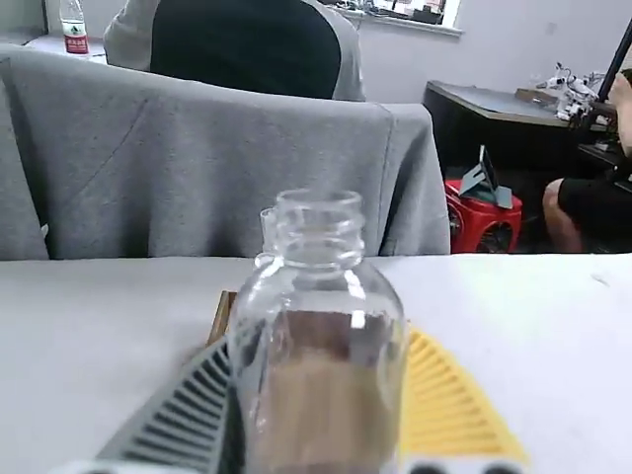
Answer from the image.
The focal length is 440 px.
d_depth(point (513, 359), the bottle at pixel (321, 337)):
13.3 inches
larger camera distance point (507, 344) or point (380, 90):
point (380, 90)
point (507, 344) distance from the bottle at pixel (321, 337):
16.4 inches
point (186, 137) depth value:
17.5 inches
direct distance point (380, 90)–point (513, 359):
85.4 inches
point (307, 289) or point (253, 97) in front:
point (307, 289)
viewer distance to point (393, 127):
19.6 inches
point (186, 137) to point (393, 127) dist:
8.8 inches
